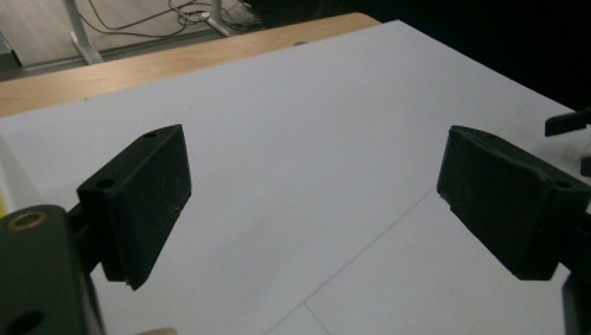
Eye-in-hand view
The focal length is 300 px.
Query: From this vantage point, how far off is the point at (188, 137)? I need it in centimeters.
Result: 30.9 cm
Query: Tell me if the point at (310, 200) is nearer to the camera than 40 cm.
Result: yes
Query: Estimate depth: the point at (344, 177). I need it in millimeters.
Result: 304 mm
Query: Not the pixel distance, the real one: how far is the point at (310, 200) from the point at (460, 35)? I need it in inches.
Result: 46.6 in
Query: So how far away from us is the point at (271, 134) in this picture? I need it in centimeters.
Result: 33.1 cm
